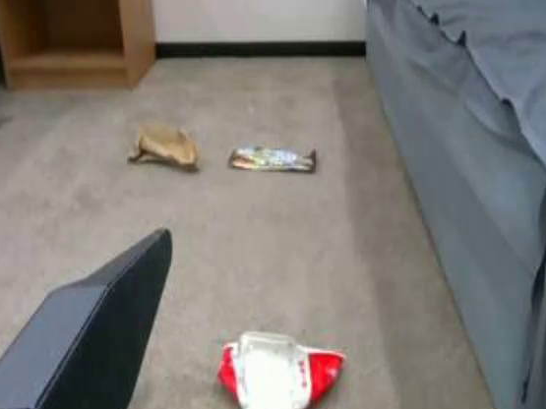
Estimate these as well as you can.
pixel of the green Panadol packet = No green Panadol packet in this image
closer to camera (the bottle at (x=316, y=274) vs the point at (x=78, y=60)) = No bottle visible
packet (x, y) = (x=279, y=375)
